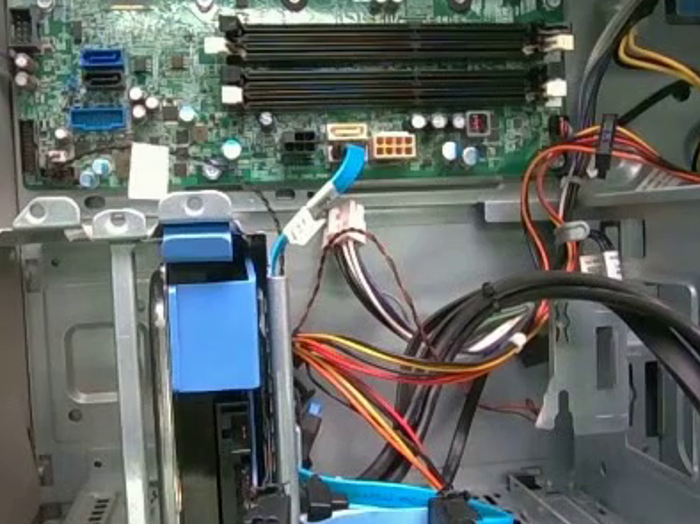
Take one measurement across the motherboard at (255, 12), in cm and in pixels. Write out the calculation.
Physical span ≈ 24.7 cm
Edge pixels: (9, 12), (564, 12)
Apparent span = 564 − 9 = 555 px
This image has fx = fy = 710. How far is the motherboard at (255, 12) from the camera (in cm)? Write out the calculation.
Depth = focal length × physical span / apparent span = 710 × 24.7 / 555 = 31.6 cm
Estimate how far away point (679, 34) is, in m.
0.346
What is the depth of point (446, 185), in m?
0.335
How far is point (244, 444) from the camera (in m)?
0.178
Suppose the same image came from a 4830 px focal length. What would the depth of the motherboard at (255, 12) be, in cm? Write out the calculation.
Depth = focal length × physical span / apparent span = 4830 × 24.7 / 555 = 215.0 cm
